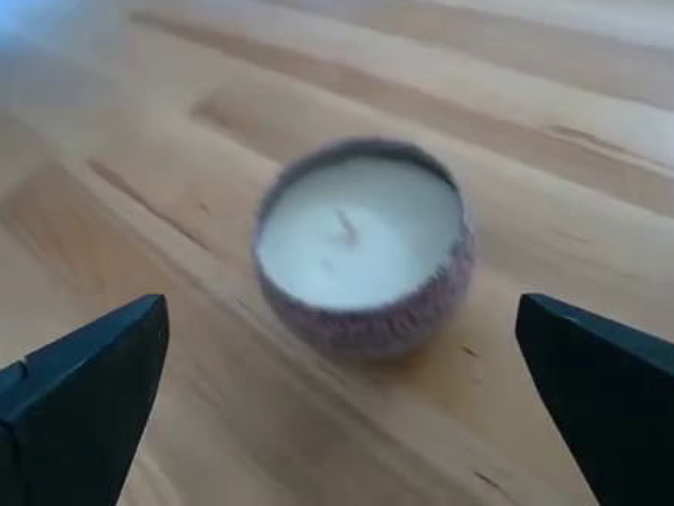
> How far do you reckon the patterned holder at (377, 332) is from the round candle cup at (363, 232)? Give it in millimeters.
28 mm
